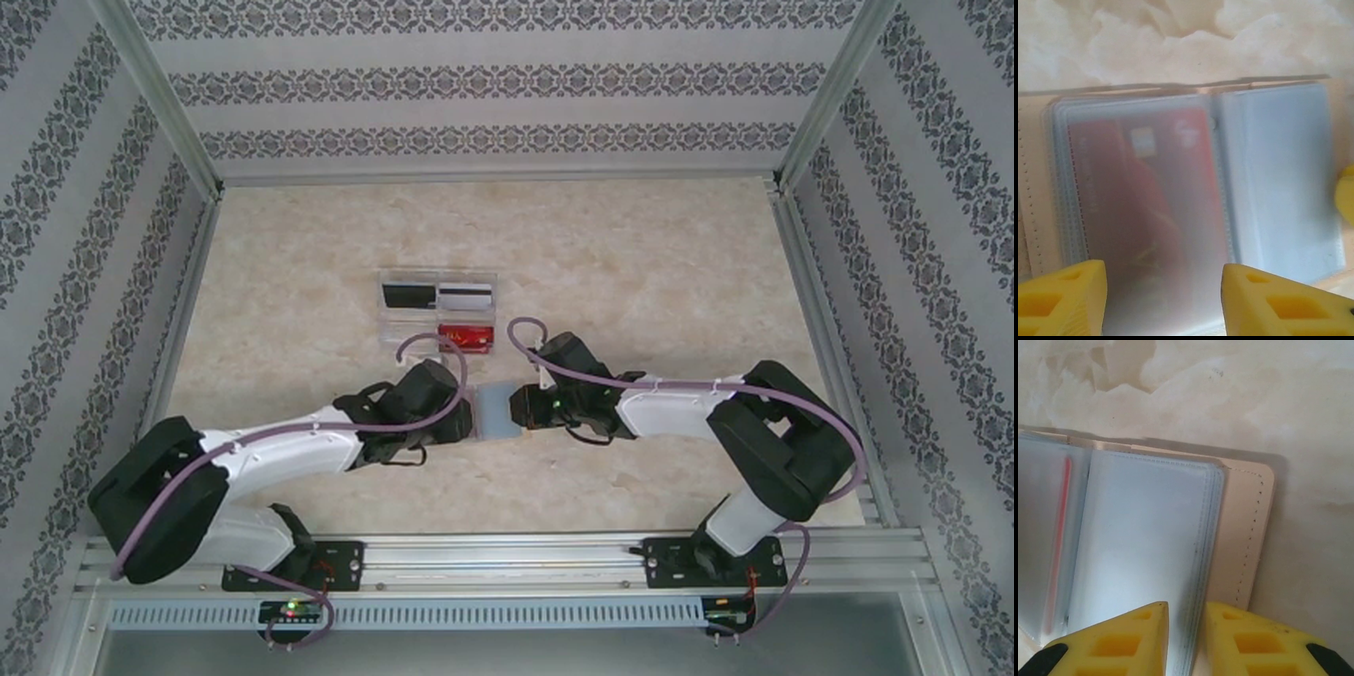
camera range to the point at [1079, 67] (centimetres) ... 11.3
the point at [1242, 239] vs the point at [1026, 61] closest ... point at [1026, 61]
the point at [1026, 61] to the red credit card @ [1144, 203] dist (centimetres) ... 6.8
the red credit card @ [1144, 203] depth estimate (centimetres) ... 11.4
